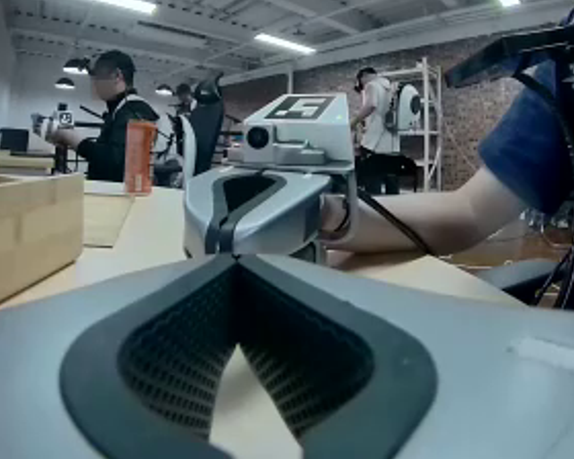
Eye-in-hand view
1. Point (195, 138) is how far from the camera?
The depth is 151 cm.
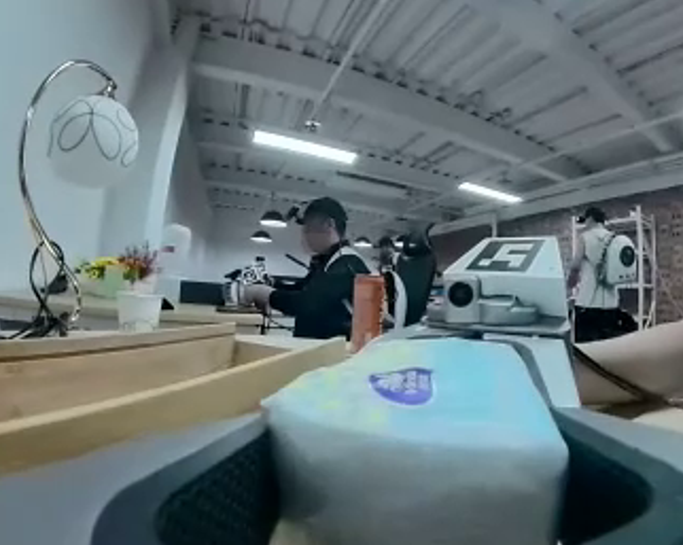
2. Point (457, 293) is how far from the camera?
The depth is 22 cm.
